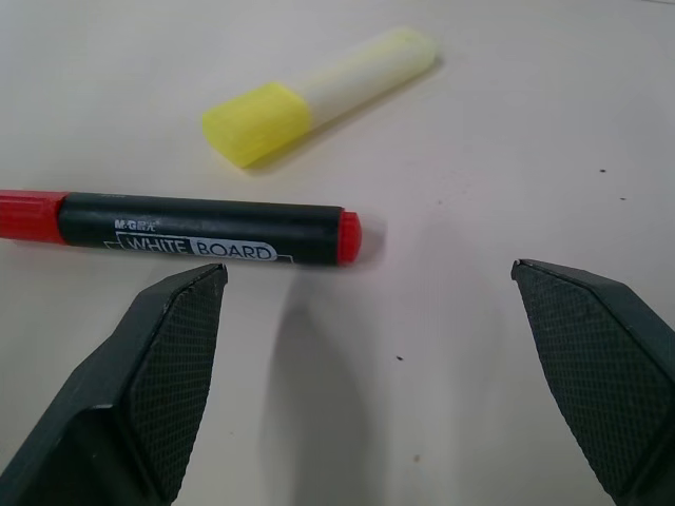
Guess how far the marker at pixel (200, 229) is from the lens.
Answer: That's 0.122 metres.
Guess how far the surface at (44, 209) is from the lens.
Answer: That's 0.124 metres.
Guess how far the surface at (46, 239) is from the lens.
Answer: That's 0.129 metres.
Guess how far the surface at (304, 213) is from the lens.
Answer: That's 0.120 metres.
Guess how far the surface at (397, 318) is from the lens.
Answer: That's 0.116 metres.
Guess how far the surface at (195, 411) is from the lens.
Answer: That's 0.077 metres.
